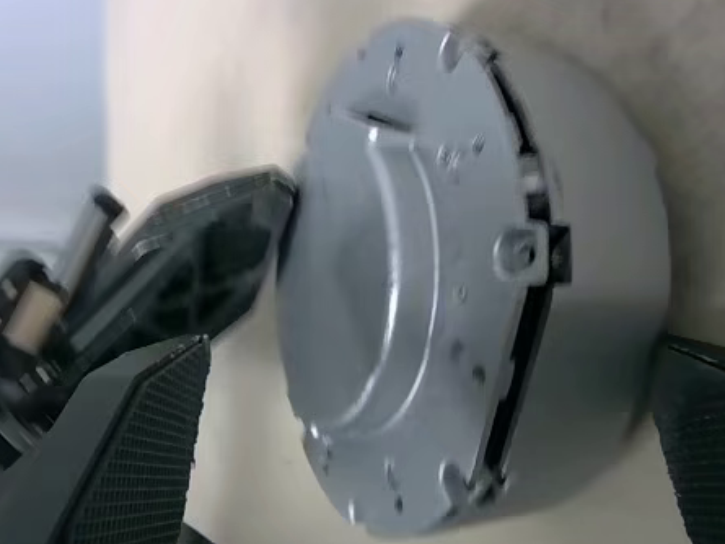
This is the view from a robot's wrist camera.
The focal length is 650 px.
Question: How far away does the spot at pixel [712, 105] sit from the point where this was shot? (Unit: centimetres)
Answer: 10.4 centimetres, roughly.

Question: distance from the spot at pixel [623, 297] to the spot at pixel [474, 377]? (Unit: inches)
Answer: Approximately 0.9 inches.

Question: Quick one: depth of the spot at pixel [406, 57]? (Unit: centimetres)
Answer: Close to 10.2 centimetres.

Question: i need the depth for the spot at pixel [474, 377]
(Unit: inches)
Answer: About 3.3 inches from the camera.

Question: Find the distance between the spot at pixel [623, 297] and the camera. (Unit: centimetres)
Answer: That's 8.6 centimetres.

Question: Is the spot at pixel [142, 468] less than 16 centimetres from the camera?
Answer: yes

